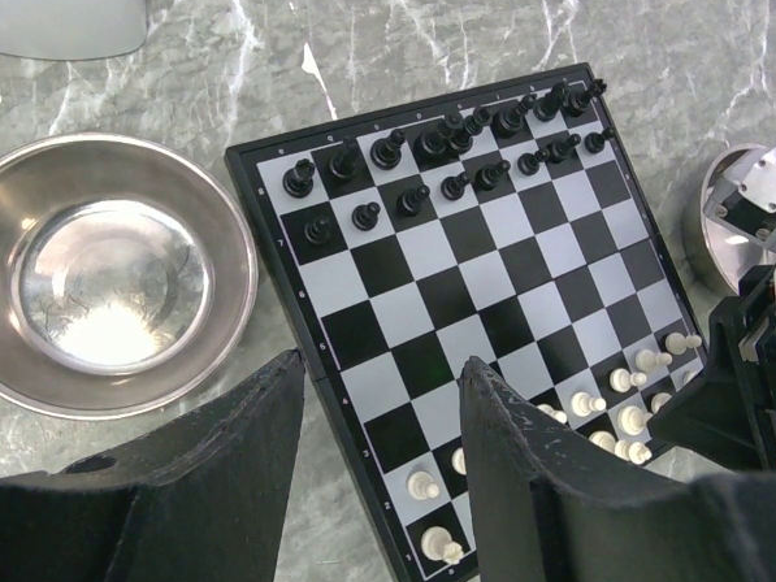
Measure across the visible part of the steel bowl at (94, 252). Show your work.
Actual size ≈ 13.7 cm
Edges: (93, 134), (93, 418)
Apparent size = 418 - 134 = 284 px
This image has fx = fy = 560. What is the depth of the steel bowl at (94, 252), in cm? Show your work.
Distance from the camera = focal length × actual size / apparent size = 560 × 13.7 / 284 = 27.0 cm
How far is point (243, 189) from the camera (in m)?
0.318
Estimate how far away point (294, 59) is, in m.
0.358
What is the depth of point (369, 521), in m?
0.326
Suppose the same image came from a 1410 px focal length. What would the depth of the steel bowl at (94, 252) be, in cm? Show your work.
Distance from the camera = focal length × actual size / apparent size = 1410 × 13.7 / 284 = 68.0 cm
